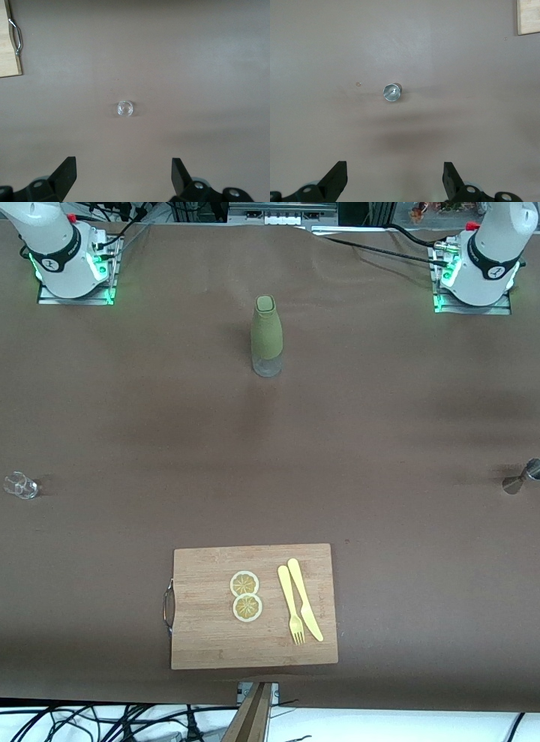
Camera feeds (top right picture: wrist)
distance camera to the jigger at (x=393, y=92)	0.460 meters
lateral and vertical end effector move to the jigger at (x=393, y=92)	left 0.028 meters, up 0.065 meters
